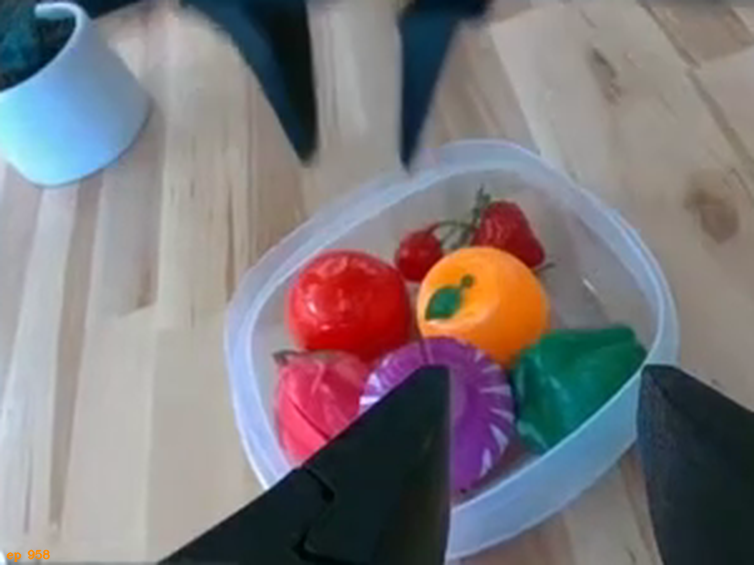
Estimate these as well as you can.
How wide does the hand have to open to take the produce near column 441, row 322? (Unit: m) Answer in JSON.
{"answer_m": 0.053}
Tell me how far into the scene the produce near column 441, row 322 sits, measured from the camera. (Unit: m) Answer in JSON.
{"answer_m": 0.312}
